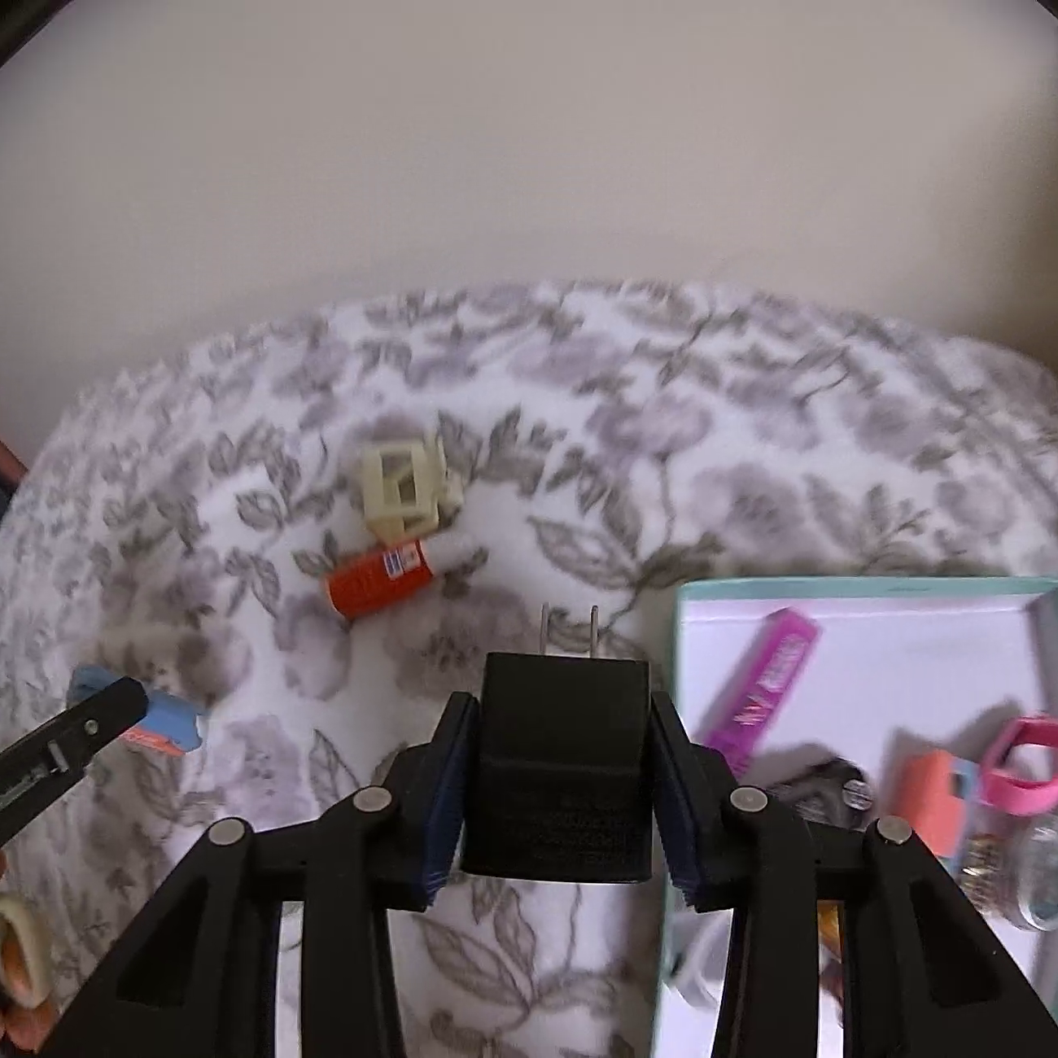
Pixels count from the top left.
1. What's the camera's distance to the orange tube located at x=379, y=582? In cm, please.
~22.6 centimeters
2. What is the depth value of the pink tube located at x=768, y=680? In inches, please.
~7.4 inches
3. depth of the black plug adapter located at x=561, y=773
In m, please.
~0.095 meters
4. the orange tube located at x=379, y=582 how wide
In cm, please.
~2.4 centimeters
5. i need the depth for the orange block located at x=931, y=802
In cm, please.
~14.4 centimeters
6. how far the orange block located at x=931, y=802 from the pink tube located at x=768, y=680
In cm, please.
~9.2 centimeters
